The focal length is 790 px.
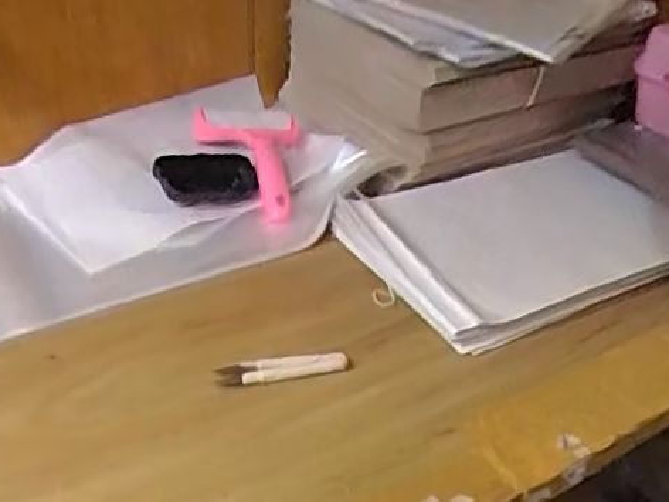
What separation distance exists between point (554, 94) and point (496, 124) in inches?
3.34

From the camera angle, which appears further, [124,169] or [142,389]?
[124,169]

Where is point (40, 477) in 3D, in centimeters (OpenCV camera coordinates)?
(-19.3, 14.8, 52.6)

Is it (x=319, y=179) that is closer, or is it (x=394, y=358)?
(x=394, y=358)

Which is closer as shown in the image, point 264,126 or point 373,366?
point 373,366

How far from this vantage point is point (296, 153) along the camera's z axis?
0.901 meters

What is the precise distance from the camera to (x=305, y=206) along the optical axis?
824 millimetres

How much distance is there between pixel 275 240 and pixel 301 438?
26.2cm

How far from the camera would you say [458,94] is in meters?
0.796

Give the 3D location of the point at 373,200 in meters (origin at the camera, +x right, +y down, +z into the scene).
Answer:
(0.040, -0.051, 0.805)

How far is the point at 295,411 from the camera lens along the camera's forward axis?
0.588 metres

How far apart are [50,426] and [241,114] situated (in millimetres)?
468

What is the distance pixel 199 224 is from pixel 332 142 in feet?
0.633

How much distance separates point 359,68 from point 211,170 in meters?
0.190

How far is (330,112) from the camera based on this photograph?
2.870ft

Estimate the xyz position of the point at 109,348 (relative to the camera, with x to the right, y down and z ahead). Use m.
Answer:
(-0.179, 0.077, 0.636)

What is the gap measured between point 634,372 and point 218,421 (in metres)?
0.338

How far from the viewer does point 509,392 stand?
2.038 feet

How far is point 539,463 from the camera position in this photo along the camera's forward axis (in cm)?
55.3

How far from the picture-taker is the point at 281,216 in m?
0.819

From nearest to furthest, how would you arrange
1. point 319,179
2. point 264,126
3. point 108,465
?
1. point 108,465
2. point 319,179
3. point 264,126

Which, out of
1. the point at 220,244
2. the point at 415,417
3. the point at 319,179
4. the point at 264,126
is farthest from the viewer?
the point at 264,126

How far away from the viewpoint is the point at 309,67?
894mm
